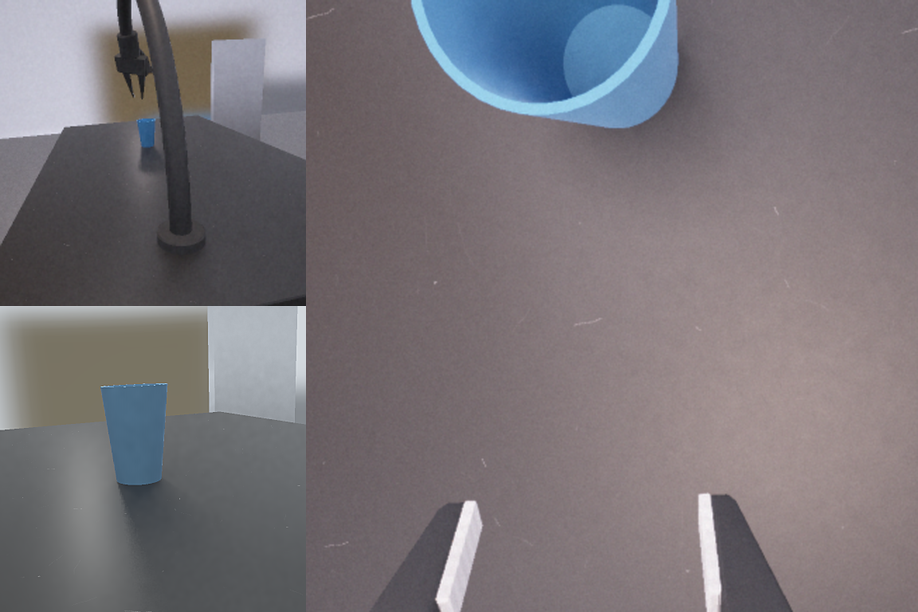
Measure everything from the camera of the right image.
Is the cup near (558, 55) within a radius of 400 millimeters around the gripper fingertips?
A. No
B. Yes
B
